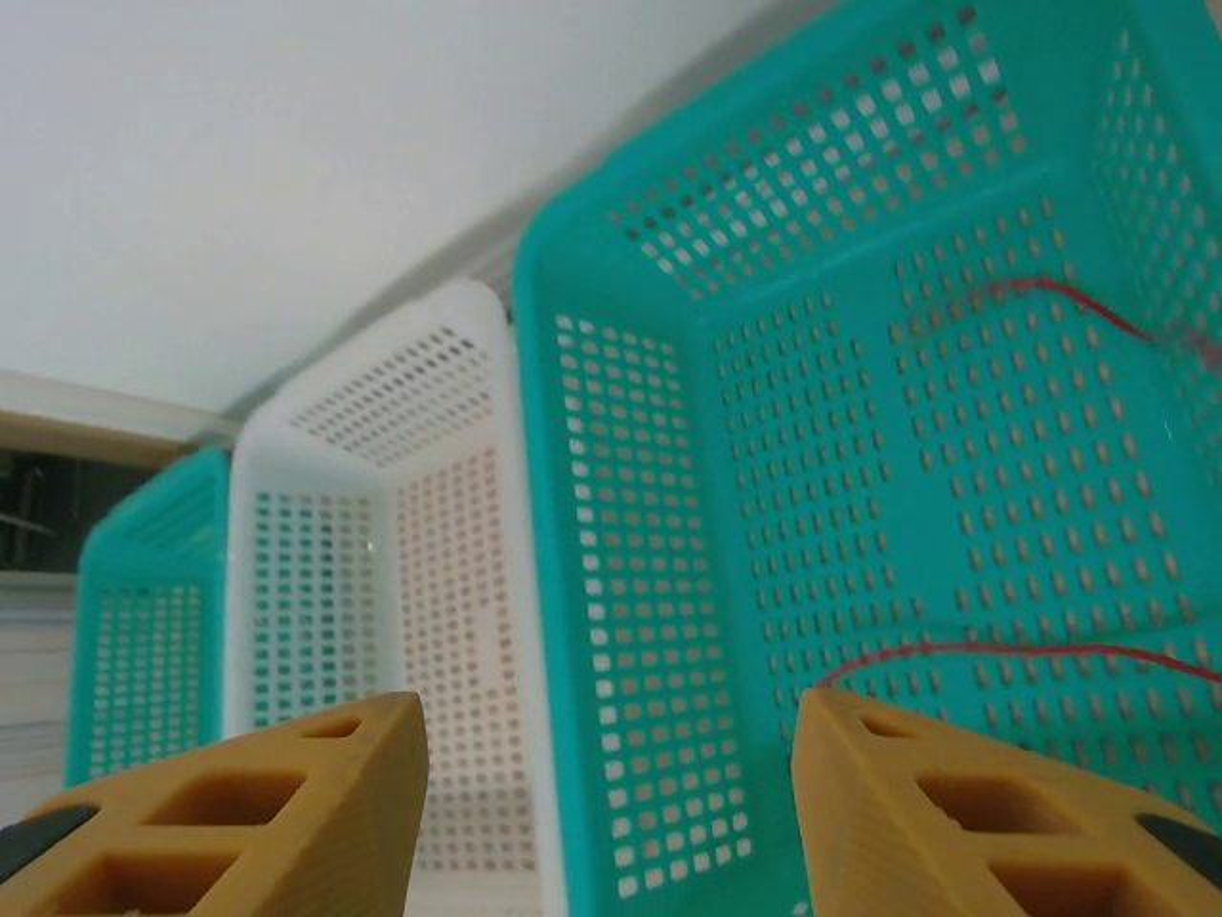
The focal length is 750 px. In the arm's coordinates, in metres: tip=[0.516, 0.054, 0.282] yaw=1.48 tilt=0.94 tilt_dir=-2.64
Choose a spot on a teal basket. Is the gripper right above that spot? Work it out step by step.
Teal basket: at (812, 457)
Spot straight below the gripper: (1022, 681)
Offset right in the picture ≈ -0.077 m
Offset up in the picture ≈ 0.102 m
Picture right, in the arm's axes = (cos(yaw), sin(yaw)) = (cos(1.48), sin(1.48)) = (0.091, 0.996)
Picture up, in the arm's axes = (-sin(yaw), cos(yaw)) = (-0.996, 0.091)
Move = offset right × picture right + offset up × picture up = -0.077 × (0.091, 0.996) + 0.102 × (-0.996, 0.091) = (-0.109, -0.067) m
Goal = tip + move = (0.516, 0.054) + (-0.109, -0.067) = (0.407, -0.013) m
Distance to move = √((-0.109)² + (-0.067)²) = 0.128 m
Lined up (within 0.02 m)? 0.128 ≥ 0.02, so no
